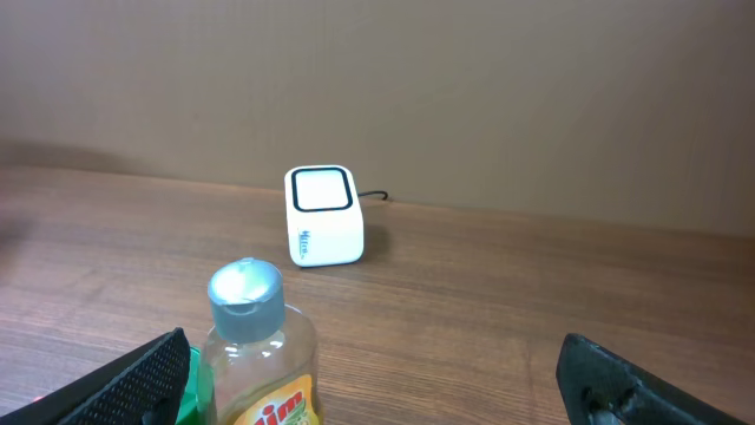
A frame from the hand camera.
Prompt: Is it correct to say that the white barcode scanner sits farther from the camera than the bottle at (257,360)?
Response: yes

Prompt: Sorting by position in the frame with the highest in the image listed first, which of the bottle at (257,360) or the white barcode scanner comes first?
Response: the white barcode scanner

